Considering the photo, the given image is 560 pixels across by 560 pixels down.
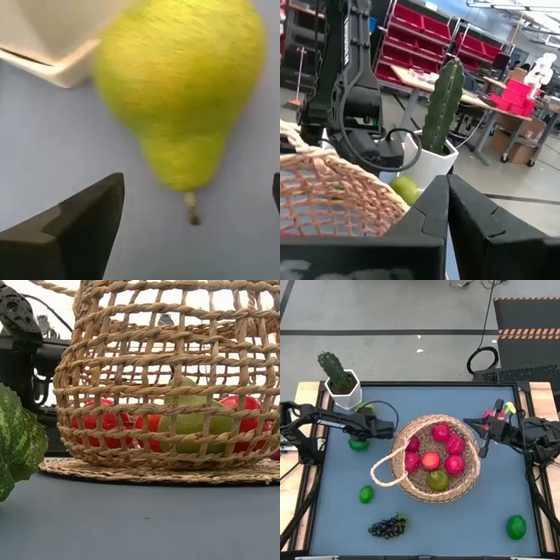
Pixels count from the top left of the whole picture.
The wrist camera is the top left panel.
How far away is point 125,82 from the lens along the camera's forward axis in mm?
102

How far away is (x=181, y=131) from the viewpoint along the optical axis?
107 millimetres

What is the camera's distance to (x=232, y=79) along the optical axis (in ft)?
0.306

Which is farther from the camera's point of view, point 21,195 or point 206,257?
point 21,195

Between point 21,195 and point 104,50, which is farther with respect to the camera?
point 21,195

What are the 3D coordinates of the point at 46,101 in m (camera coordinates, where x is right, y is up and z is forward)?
(-0.066, 0.028, 0.190)

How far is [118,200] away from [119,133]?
0.068m

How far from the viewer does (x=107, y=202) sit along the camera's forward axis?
0.091 m

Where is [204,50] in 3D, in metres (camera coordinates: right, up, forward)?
(0.023, 0.032, 0.089)

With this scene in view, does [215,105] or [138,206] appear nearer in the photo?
[215,105]

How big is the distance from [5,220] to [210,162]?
0.446 feet

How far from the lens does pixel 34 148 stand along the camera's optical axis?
181mm

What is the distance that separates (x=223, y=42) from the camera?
3.49 inches

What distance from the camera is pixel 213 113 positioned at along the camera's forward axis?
10.2cm

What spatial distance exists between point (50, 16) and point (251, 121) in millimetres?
123

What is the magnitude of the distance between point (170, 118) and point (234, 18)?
0.045 meters

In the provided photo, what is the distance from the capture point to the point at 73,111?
18.0 centimetres

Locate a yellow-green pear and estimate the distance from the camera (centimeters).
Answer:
[179,92], 9.5 centimeters
